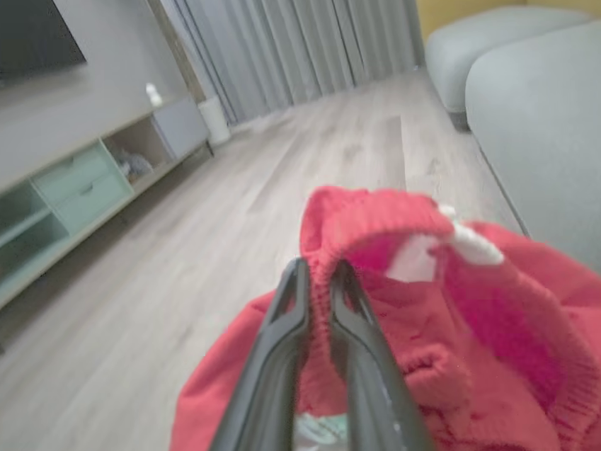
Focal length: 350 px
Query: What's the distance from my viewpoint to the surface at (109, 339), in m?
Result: About 1.13 m
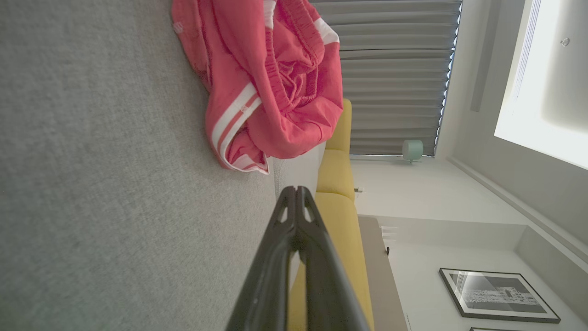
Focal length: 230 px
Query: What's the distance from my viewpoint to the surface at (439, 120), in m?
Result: About 3.37 m
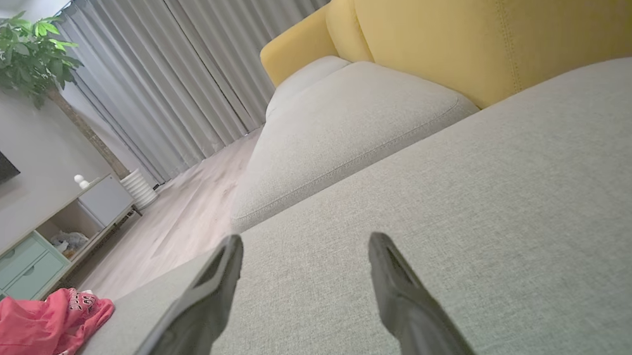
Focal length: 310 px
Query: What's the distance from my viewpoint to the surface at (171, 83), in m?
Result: About 3.53 m
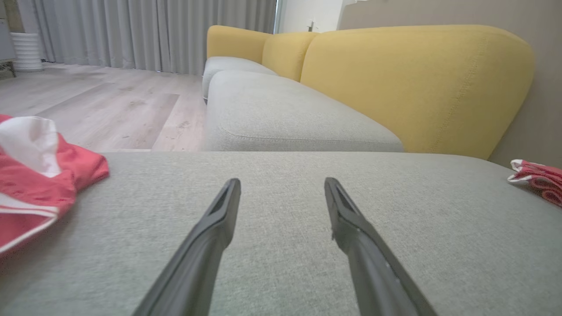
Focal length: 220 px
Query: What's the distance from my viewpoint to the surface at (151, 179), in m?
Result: About 0.21 m
